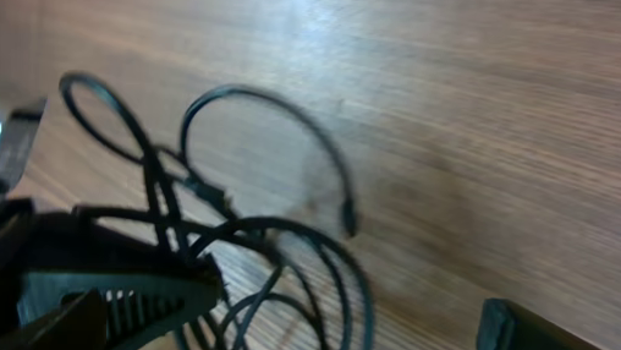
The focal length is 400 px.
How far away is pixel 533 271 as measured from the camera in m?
0.250

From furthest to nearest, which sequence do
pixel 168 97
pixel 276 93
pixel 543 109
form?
1. pixel 168 97
2. pixel 276 93
3. pixel 543 109

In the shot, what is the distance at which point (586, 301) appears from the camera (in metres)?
0.237

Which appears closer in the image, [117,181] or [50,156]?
[117,181]

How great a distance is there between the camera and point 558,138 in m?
0.238

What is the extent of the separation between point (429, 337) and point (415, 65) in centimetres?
19.2

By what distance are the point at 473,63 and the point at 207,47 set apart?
0.778 feet

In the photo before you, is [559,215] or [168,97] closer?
[559,215]

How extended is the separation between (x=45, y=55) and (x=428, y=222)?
0.530 metres

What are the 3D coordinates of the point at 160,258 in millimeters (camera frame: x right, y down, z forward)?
(-68, 38, 179)

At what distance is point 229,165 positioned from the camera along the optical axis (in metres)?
0.366

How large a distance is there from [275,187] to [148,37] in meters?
0.220

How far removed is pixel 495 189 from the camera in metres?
0.257

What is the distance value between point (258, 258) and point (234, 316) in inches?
2.66

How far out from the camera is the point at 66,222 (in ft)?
0.570

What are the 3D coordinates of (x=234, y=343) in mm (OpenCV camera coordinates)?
(-73, 161, 377)

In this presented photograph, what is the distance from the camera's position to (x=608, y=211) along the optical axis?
229 mm

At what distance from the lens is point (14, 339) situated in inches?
2.62

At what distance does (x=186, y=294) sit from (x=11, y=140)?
90mm

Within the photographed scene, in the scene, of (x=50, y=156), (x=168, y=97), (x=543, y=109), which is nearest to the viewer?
(x=543, y=109)

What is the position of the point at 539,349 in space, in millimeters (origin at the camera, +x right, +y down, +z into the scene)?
(43, 33, 76)

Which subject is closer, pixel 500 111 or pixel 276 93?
pixel 500 111

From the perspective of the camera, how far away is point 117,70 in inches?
17.26
